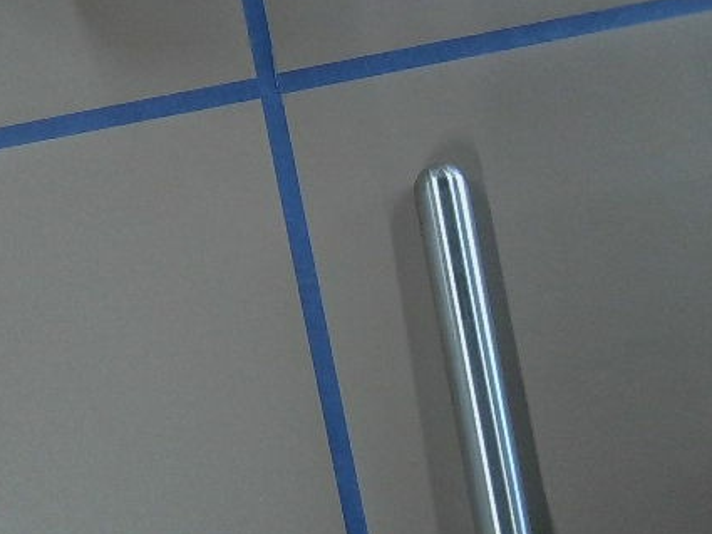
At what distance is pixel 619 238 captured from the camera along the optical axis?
0.38m

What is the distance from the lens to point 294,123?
362 mm

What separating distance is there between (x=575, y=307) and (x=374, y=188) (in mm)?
110

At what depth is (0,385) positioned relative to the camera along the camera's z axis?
0.35 metres

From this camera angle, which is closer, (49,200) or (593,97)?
(49,200)

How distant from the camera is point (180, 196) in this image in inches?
14.07

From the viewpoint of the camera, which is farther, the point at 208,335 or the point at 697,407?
the point at 697,407

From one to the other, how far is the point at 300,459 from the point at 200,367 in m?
0.06

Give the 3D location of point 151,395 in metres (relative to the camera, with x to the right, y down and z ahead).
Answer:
(-0.095, 0.060, 0.358)

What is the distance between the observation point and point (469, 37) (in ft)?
1.21

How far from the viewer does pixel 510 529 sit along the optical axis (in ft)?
1.16

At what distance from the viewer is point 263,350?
0.36 metres

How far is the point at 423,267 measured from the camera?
1.211 ft

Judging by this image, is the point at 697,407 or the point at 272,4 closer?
the point at 272,4

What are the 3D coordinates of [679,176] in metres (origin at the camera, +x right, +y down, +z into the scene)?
(0.151, -0.042, 0.380)

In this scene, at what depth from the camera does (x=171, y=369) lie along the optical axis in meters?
0.36

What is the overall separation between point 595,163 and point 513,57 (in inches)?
2.46

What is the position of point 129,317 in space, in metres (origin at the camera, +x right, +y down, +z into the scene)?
(-0.105, 0.023, 0.356)

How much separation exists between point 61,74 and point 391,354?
7.93 inches

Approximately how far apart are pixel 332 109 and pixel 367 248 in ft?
0.22

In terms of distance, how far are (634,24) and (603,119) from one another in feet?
0.15
